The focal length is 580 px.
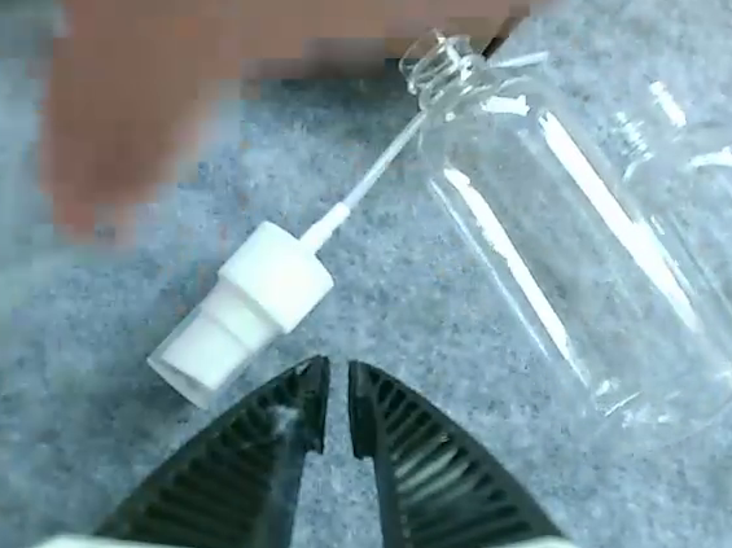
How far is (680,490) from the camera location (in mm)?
156

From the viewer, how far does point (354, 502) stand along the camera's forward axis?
13.8 cm

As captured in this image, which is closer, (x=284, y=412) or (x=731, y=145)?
(x=284, y=412)

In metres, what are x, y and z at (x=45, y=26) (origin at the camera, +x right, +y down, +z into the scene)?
(-0.079, -0.061, 0.145)

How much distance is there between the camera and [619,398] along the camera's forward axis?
15.8cm

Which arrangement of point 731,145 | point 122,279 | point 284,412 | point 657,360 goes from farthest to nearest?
point 731,145 → point 657,360 → point 122,279 → point 284,412

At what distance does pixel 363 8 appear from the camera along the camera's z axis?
14.8cm

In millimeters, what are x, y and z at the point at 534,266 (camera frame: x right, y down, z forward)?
(47, -2, 160)

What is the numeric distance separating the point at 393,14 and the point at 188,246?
0.078 metres

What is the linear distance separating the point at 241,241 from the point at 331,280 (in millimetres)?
26

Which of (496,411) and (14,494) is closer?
(14,494)

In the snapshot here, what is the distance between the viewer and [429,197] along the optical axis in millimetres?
158

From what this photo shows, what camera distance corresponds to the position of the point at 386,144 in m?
0.158

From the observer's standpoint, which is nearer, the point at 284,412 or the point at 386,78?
the point at 284,412

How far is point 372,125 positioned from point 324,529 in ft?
0.336

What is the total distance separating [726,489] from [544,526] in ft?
0.361

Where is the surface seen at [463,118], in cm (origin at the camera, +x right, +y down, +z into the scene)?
(2.8, -4.4, 16.5)

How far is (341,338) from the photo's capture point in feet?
0.474

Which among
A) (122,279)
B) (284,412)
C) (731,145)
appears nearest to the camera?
(284,412)

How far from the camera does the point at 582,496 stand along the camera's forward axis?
0.150 metres

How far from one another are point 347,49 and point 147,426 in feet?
0.361

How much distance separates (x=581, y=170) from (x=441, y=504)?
11.8cm

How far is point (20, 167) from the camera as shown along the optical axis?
137mm
